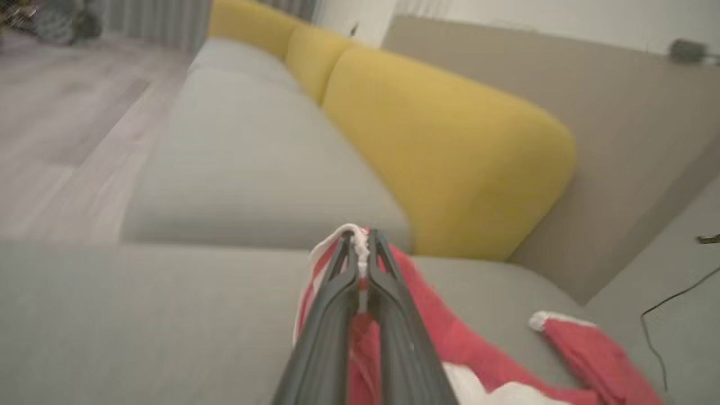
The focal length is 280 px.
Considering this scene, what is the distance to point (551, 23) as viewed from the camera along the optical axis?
3.369 ft

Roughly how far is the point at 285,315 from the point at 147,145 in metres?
1.25

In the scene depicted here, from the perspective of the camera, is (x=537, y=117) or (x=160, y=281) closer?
(x=160, y=281)

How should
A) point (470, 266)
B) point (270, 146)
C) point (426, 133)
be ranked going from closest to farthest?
point (470, 266)
point (270, 146)
point (426, 133)

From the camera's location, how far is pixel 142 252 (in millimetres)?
296

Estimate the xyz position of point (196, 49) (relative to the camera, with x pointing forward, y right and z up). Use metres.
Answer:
(2.817, -1.712, 1.738)

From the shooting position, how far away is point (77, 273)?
246 millimetres

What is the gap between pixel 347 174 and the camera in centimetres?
72.6

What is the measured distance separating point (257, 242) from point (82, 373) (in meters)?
0.30

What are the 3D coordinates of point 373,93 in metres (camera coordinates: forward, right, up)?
(1.008, 0.052, 0.447)

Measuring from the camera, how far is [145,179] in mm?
461

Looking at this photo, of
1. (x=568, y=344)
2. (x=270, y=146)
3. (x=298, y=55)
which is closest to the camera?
(x=568, y=344)

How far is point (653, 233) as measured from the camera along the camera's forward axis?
24.88 inches

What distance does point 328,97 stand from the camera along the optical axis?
1391mm

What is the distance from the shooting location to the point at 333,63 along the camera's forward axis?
1429 millimetres

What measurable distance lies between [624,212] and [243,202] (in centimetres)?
82.0

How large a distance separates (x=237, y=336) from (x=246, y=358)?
0.080 feet

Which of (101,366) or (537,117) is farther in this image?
(537,117)

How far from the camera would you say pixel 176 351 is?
21.9 cm

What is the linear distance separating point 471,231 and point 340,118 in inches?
32.32

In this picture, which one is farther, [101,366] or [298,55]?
[298,55]

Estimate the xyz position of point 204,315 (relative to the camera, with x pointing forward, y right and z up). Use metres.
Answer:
(0.255, -0.145, -0.095)

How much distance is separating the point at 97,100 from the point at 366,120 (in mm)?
1346
